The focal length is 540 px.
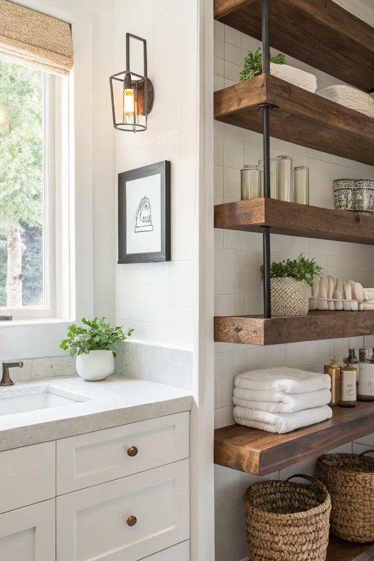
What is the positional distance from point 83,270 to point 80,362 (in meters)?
0.37

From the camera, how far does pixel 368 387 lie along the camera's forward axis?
234 centimetres

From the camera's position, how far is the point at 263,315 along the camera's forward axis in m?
1.98

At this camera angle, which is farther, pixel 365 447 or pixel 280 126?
pixel 365 447

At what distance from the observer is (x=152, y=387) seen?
1.89m

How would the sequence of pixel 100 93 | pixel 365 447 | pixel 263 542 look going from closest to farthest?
pixel 263 542, pixel 100 93, pixel 365 447

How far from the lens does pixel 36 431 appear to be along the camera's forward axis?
1.39 m

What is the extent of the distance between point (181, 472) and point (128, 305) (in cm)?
70

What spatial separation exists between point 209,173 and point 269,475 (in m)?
1.24

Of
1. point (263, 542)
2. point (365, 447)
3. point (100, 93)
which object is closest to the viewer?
point (263, 542)

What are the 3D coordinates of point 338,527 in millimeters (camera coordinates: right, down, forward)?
(631, 1030, 2216)

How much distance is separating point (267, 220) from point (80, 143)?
85 cm

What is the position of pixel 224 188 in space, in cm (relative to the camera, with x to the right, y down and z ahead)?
(14, -33, 198)

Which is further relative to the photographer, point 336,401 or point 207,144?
point 336,401

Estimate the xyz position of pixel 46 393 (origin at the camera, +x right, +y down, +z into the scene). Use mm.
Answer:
(-488, 393, 1920)

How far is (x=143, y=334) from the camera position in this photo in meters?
2.07

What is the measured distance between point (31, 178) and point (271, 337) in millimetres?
1106

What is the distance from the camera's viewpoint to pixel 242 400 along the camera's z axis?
194cm

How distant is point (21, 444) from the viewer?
1365mm

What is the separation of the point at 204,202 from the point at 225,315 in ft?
1.36

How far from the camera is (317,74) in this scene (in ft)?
7.98

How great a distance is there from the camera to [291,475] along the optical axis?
2280 mm
